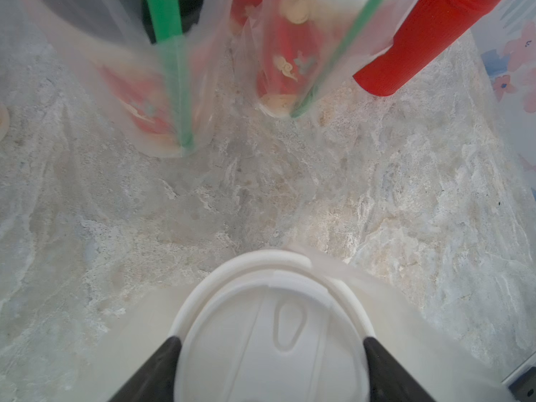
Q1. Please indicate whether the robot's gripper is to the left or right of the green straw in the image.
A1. left

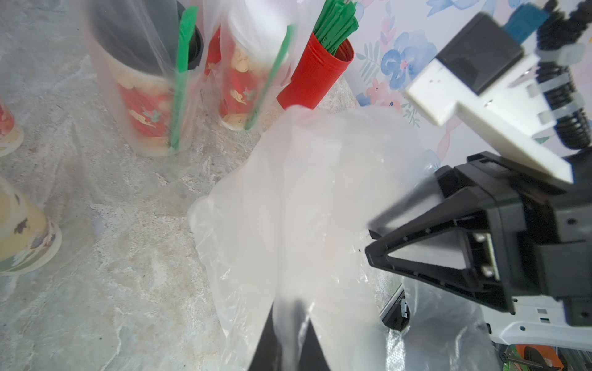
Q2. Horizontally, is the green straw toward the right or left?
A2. left

